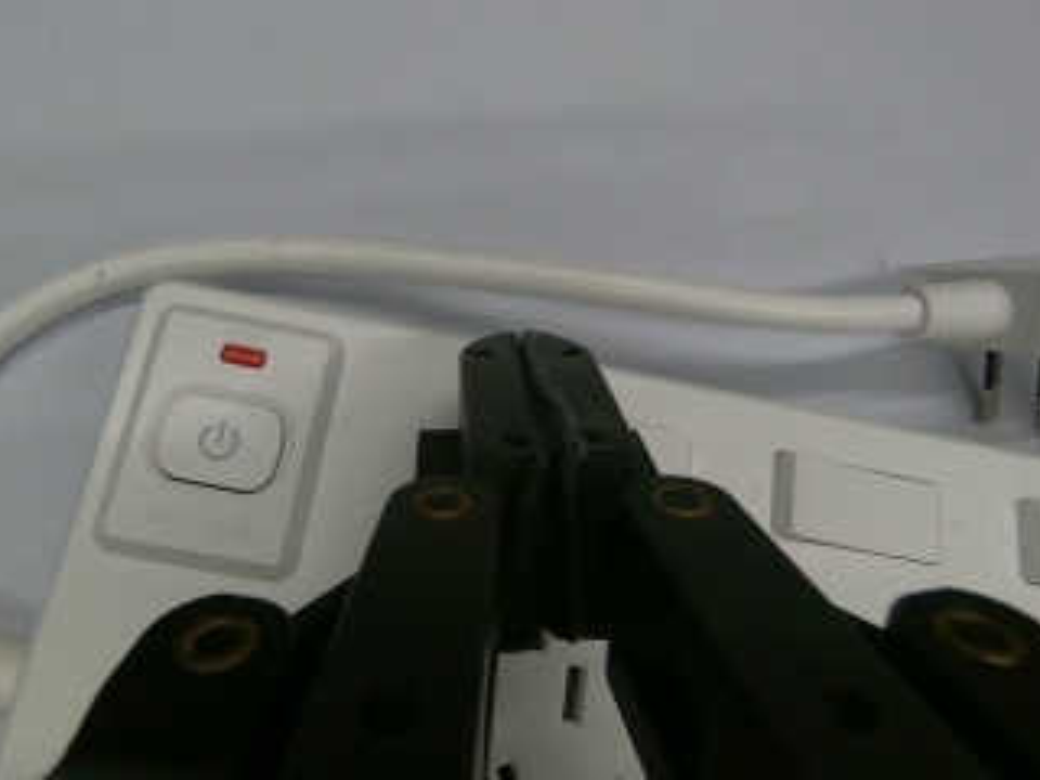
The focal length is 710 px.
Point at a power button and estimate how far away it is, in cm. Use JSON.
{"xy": [219, 443], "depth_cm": 10.4}
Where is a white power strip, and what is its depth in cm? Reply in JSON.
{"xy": [898, 511], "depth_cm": 11.6}
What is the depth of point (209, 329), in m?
0.109
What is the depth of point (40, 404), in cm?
12.7
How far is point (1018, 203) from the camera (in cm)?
16.8
